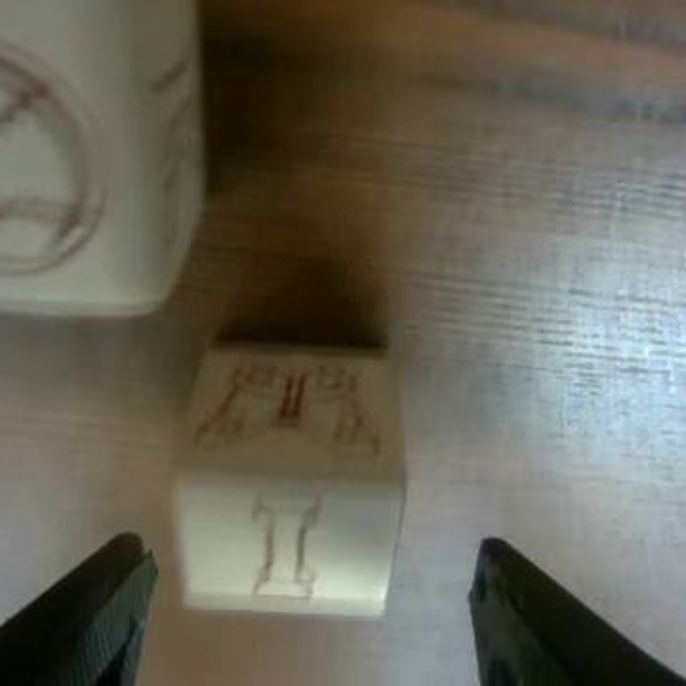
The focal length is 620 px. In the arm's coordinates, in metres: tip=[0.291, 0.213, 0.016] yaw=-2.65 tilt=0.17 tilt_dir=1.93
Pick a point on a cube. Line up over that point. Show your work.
Cube: at (288, 492)
Spot straight below the gripper: (305, 567)
Gap right in the picture ≈ -0.002 m
Gap up in the picture ≈ 0.019 m
Picture right, in the arm's axes = (cos(yaw), sin(yaw)) = (cos(-2.65), sin(-2.65)) = (-0.882, -0.472)
Picture up, in the arm's axes = (-sin(yaw), cos(yaw)) = (0.472, -0.882)
Move = gap right × picture right + gap up × picture up = -0.002 × (-0.882, -0.472) + 0.019 × (0.472, -0.882) = (0.011, -0.016) m
Goal = tip + move = (0.291, 0.213) + (0.011, -0.016) = (0.302, 0.197) m
Length of the move = √(0.011² + (-0.016)²) = 0.019 m
Lined up before moving (within 0.02 m)? 0.019 < 0.02, so yes
